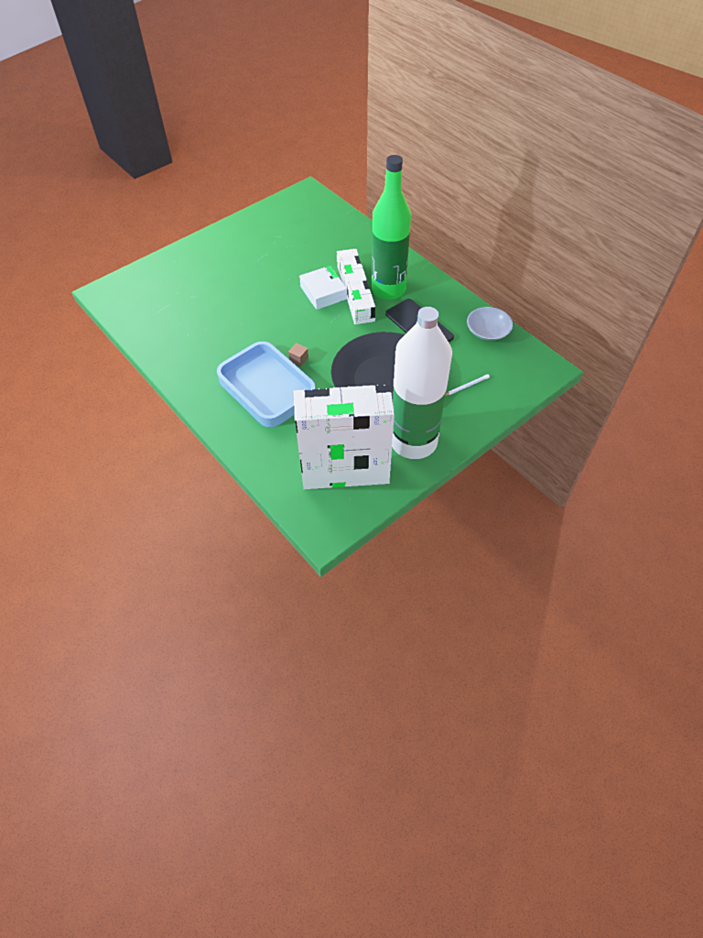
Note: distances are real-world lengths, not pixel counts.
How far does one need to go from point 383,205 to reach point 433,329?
1.391ft

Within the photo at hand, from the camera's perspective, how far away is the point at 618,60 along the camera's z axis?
354.5 cm

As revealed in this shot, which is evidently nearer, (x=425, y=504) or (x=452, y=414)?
(x=452, y=414)

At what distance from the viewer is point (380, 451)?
1.112 metres

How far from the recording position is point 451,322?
56.01 inches

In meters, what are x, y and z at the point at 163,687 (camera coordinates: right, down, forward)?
(-0.483, 0.561, 1.729)

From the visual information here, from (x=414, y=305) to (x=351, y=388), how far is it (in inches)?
18.09

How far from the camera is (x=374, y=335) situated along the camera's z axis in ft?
4.502

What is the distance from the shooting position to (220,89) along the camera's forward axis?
3415 millimetres

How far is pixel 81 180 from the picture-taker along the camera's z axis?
2980 millimetres

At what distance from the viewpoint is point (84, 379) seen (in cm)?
232.2

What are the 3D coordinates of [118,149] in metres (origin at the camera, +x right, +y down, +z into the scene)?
(-1.015, -1.389, 2.932)

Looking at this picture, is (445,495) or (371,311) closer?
(371,311)

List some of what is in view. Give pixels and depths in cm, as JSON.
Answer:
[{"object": "box", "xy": [323, 288], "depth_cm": 144.1}]

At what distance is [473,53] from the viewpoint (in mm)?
1376

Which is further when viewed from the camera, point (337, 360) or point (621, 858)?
point (621, 858)

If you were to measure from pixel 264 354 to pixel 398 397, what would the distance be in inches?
15.05

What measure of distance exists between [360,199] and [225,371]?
1.843 meters
